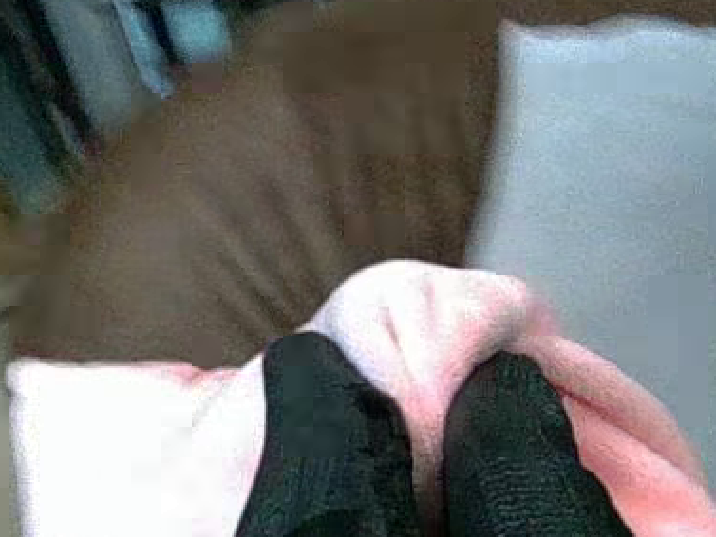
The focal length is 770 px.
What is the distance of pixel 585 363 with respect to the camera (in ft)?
0.33

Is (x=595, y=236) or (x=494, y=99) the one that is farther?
(x=494, y=99)

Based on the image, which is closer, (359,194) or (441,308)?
(441,308)

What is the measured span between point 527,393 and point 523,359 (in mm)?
11

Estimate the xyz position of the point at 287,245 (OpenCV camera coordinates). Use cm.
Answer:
(-6.5, -2.1, 72.5)

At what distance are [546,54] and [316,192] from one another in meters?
0.24

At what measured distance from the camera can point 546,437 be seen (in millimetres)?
70

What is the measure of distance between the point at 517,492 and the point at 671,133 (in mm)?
527

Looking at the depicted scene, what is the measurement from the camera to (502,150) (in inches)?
25.06

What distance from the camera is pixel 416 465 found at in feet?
0.24

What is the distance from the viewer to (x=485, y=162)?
2.312 feet

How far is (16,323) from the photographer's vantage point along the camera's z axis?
2.154ft

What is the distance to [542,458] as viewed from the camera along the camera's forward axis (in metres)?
0.07

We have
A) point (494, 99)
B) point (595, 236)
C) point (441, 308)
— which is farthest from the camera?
point (494, 99)

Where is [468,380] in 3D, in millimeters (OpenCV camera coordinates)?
(12, 12, 82)

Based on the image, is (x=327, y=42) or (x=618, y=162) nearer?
(x=618, y=162)

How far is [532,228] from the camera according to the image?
22.58 inches

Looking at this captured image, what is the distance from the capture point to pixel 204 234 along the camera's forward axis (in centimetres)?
69.4

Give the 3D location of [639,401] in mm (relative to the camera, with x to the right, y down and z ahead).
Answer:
(39, 18, 107)

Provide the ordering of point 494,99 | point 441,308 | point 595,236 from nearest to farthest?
point 441,308, point 595,236, point 494,99

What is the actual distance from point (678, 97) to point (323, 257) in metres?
0.34

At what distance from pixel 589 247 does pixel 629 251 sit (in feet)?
0.09

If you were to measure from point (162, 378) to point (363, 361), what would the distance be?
0.10 meters
